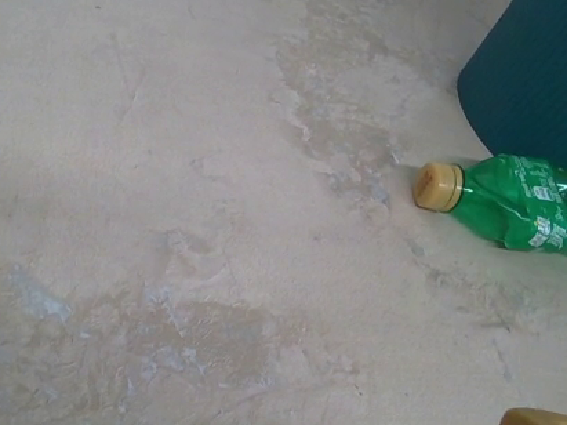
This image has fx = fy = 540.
In terms of distance from the camera, by what margin does point (x=513, y=159) exceed point (x=435, y=301)? I need it in metres. Answer: 0.060 m
Find the depth of point (x=163, y=312). I need it in metres. Answer: 0.244 m
Point (x=163, y=312) to point (x=513, y=159), how far? I need it in metres. Answer: 0.265 m
Report the depth value at point (x=149, y=44). I need it in metres. Answer: 0.358 m
How far is point (x=228, y=137) from me, looking through this camera? I need it in metres. Answer: 0.335 m
